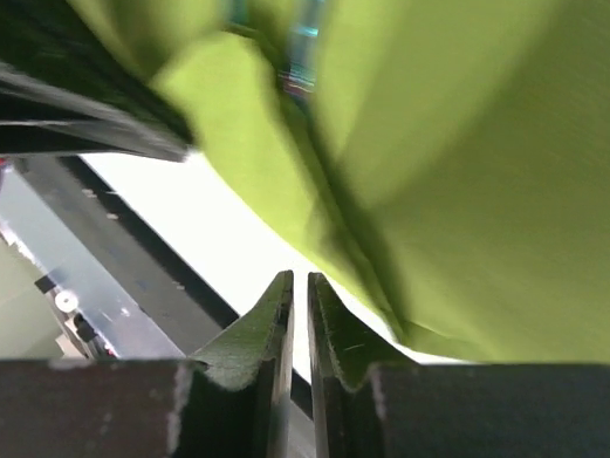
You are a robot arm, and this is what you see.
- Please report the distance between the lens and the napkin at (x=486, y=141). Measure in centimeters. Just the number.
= 10.3
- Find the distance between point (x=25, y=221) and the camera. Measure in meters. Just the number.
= 0.630
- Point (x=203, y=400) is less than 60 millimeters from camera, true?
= Yes.
